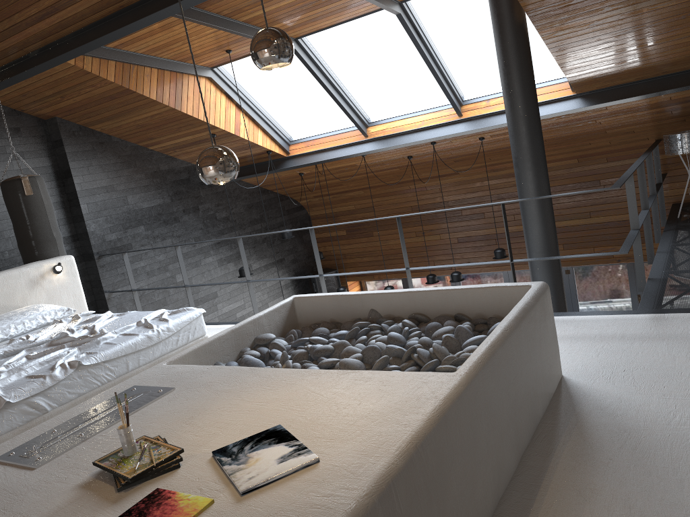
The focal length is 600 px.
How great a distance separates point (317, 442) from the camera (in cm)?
201

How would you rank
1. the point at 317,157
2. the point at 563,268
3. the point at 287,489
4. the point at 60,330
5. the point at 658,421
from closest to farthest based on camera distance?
the point at 287,489, the point at 658,421, the point at 60,330, the point at 317,157, the point at 563,268

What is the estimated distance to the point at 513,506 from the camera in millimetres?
2399

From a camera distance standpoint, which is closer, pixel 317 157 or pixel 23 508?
pixel 23 508

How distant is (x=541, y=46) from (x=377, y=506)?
5.76 m

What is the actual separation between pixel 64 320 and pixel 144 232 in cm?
333

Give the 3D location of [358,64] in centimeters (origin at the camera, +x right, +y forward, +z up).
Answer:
(16, 695, 225)

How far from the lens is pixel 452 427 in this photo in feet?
6.96

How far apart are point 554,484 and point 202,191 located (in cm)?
741

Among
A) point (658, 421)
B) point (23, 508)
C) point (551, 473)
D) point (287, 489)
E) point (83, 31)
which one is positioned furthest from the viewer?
point (83, 31)

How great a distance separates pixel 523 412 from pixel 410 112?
17.6ft

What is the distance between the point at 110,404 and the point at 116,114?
509 cm

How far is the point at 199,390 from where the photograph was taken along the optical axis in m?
2.75

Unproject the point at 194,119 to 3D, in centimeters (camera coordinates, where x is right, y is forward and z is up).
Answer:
(-180, 715, 165)

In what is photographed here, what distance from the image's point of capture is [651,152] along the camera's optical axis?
6.46 metres

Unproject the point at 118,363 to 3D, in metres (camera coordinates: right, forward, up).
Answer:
(-1.41, 3.73, -0.66)

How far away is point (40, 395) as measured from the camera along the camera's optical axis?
10.8 feet

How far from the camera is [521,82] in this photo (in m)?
5.05

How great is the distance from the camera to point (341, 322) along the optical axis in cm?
416

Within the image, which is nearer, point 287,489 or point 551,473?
point 287,489

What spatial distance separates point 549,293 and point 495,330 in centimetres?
81

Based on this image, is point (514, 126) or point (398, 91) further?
point (398, 91)

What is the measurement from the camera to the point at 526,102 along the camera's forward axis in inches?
200
